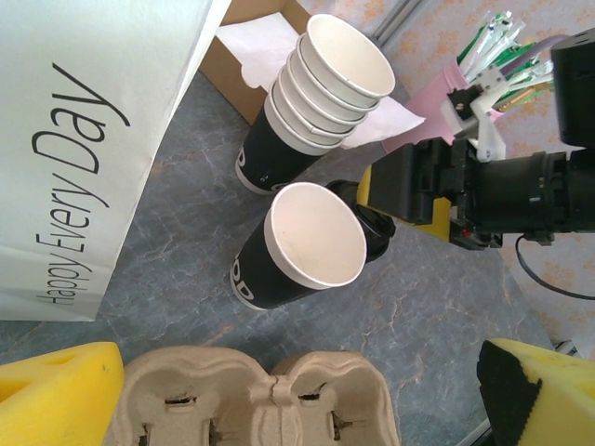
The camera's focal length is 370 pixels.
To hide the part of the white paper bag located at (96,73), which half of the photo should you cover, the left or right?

left

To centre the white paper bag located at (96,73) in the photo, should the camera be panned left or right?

left

